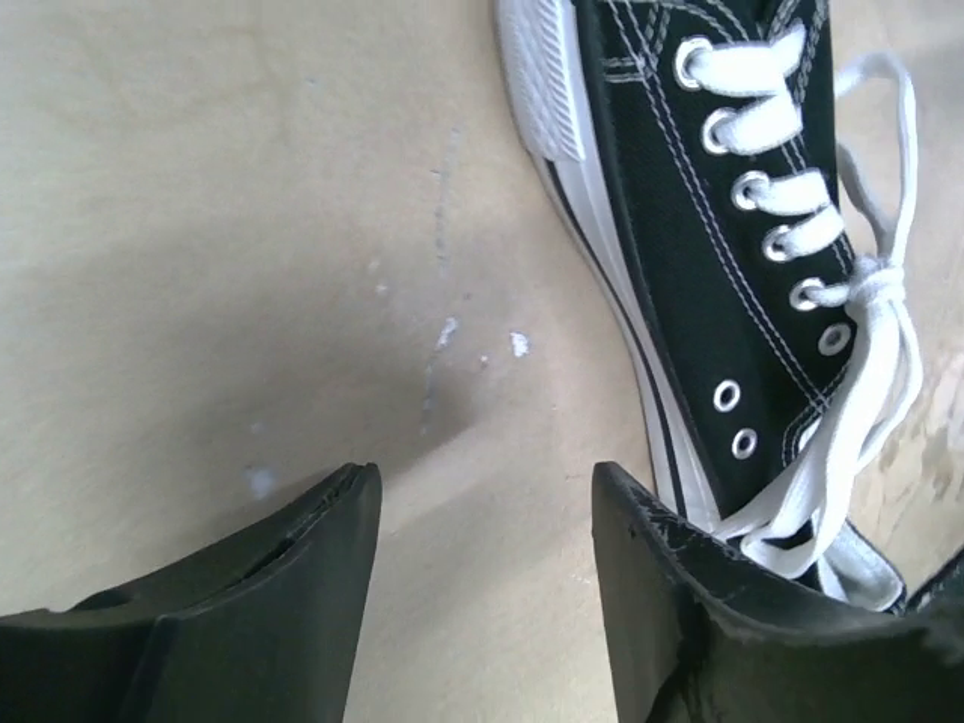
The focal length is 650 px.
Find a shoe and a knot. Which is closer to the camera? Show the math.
Shoe: pixel (674, 101), depth ≈ 13.4 cm
Knot: pixel (877, 279), depth ≈ 15.9 cm
Depths: 13.4 < 15.9
Closer: shoe
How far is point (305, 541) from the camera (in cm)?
9.4
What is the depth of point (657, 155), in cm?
13.9
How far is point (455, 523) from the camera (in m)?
0.174
